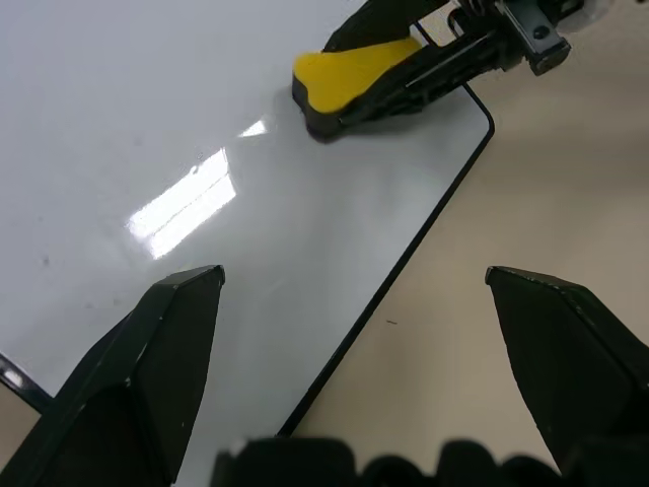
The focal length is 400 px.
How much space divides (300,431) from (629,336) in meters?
0.100

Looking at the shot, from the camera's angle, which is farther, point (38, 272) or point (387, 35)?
point (387, 35)

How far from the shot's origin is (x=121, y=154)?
14.3 centimetres

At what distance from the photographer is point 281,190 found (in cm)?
17.2

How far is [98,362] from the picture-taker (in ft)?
0.201

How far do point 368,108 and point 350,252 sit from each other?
0.206 ft

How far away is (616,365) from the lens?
0.062 metres

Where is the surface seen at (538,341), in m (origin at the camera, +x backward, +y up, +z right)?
(-0.081, -0.020, 0.044)

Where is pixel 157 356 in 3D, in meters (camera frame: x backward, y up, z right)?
(-0.065, -0.018, -0.027)

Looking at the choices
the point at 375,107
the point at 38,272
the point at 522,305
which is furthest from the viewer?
the point at 375,107

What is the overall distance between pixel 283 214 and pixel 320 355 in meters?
0.060

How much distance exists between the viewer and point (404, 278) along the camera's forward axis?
0.186 metres

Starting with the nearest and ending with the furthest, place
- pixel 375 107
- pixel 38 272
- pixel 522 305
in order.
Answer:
pixel 522 305, pixel 38 272, pixel 375 107

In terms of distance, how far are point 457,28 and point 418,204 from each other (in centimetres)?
8.1

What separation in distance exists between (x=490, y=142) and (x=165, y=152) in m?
0.180

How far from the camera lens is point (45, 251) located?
0.124 metres

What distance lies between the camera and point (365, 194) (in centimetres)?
18.8

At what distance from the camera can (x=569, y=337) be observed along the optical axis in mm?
72

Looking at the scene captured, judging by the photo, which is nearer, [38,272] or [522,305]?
[522,305]

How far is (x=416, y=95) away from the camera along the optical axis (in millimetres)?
172

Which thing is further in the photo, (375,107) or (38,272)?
(375,107)

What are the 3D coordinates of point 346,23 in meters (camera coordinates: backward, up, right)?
(-0.177, 0.099, 0.010)
